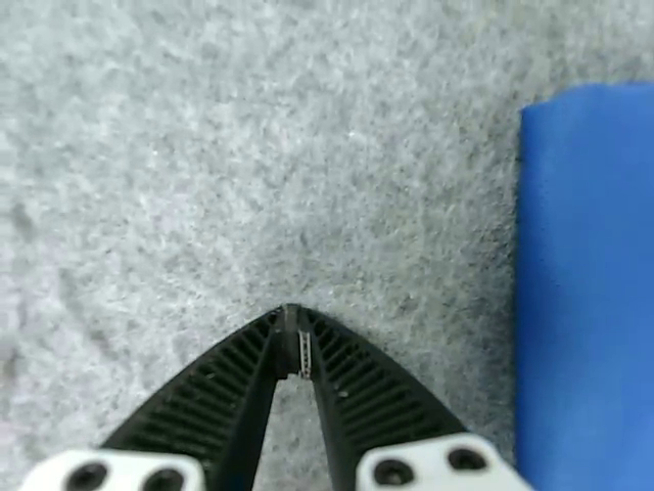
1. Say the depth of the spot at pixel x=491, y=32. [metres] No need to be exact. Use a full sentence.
From the viewpoint of this photo, the spot at pixel x=491, y=32 is 0.10 metres away.
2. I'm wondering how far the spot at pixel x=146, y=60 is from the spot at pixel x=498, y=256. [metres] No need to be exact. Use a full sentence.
Measured in 3D, the distance from the spot at pixel x=498, y=256 to the spot at pixel x=146, y=60 is 0.09 metres.
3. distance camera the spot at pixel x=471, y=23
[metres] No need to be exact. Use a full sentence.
The depth of the spot at pixel x=471, y=23 is 0.10 metres.
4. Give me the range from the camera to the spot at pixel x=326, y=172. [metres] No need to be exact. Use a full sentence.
The spot at pixel x=326, y=172 appears at a camera distance of 0.10 metres.
